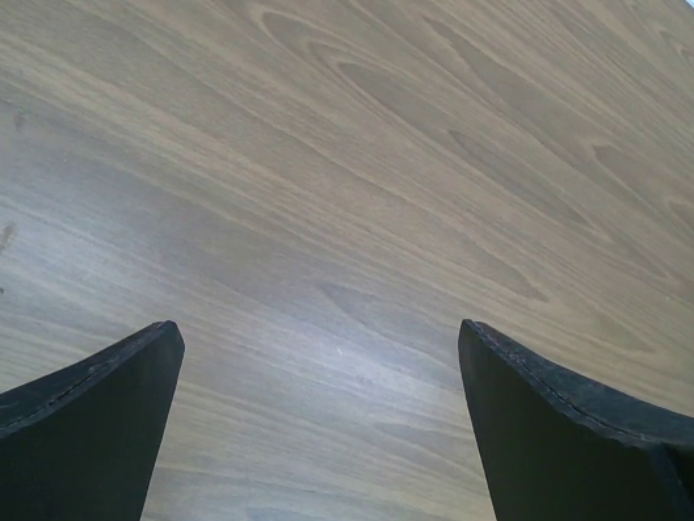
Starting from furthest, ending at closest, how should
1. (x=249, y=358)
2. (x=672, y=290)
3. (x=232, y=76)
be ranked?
(x=672, y=290)
(x=232, y=76)
(x=249, y=358)

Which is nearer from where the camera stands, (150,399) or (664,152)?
(150,399)

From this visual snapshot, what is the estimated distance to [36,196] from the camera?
25.5 cm

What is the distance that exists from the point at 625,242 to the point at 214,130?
0.362 metres

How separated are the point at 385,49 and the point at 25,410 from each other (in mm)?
342

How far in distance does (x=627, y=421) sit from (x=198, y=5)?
0.320 m

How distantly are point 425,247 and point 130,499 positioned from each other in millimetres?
272

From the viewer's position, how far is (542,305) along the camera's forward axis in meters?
0.399

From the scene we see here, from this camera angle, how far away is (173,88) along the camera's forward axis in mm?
295

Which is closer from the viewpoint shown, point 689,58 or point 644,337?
point 644,337

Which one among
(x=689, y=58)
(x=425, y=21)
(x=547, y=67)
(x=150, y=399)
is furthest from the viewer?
(x=689, y=58)

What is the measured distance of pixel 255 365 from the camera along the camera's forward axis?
292 millimetres

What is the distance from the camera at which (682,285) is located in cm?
48.4

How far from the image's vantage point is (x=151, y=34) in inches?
11.55

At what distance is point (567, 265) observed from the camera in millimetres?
417

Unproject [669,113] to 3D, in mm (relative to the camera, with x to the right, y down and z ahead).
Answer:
(319, -145, 512)

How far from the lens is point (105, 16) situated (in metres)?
0.284

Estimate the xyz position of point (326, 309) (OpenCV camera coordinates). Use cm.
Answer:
(-1.3, 3.0, 31.7)

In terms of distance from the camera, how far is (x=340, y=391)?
0.313 meters

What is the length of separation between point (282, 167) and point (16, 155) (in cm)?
14.1

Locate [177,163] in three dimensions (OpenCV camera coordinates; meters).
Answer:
(-0.095, -0.055, 0.289)

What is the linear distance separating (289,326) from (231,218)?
0.235 ft

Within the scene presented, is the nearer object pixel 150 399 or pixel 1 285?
pixel 150 399
